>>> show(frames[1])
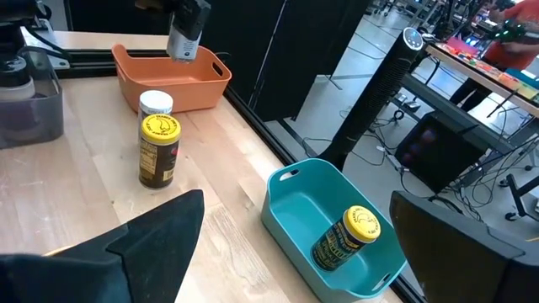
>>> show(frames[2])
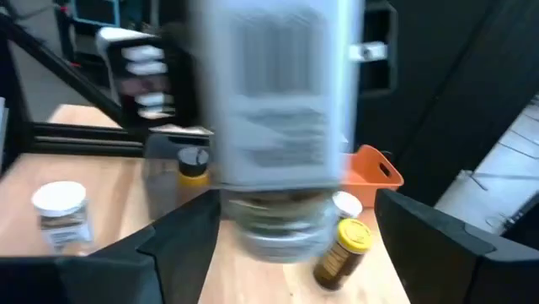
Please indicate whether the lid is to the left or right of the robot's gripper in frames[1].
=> left
